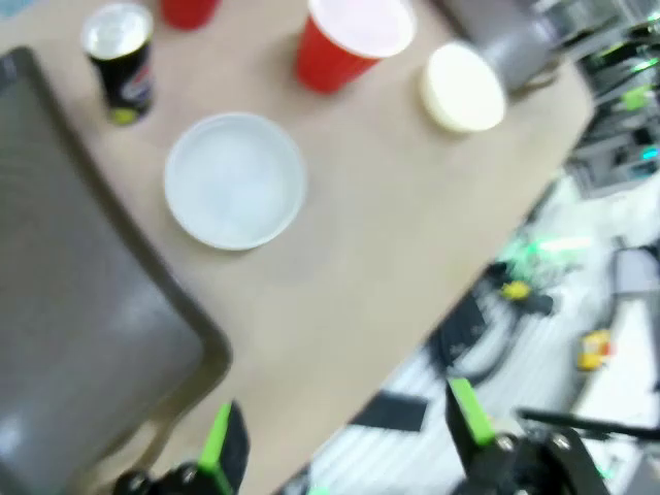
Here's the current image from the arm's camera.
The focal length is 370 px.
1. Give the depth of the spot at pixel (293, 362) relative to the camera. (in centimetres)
Roughly 34.6 centimetres from the viewpoint.
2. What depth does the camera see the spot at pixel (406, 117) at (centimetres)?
Maybe 42.5 centimetres.
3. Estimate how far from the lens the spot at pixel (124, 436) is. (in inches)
Maybe 10.6 inches.
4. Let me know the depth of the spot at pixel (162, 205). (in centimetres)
30.9 centimetres from the camera.
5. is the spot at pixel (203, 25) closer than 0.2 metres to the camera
Nope
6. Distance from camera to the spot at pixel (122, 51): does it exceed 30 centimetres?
Nope
